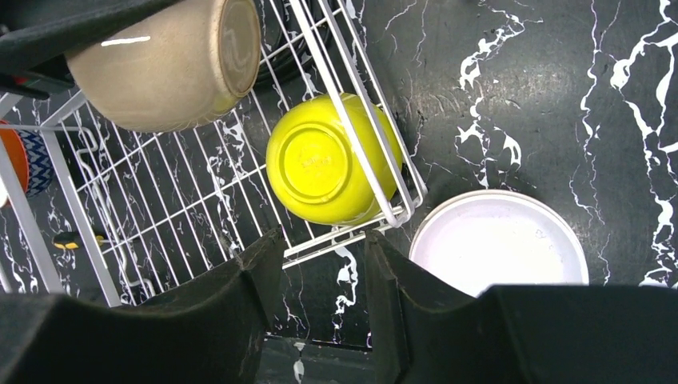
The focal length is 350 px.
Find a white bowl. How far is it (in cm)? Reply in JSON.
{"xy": [492, 239], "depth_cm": 26.0}
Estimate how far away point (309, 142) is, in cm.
25.3
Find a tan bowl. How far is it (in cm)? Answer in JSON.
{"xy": [165, 76], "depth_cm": 16.3}
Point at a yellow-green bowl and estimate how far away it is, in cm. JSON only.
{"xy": [317, 175], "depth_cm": 25.5}
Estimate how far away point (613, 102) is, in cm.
25.9
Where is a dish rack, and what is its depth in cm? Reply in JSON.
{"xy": [133, 259], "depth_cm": 47.3}
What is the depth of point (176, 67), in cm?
16.3
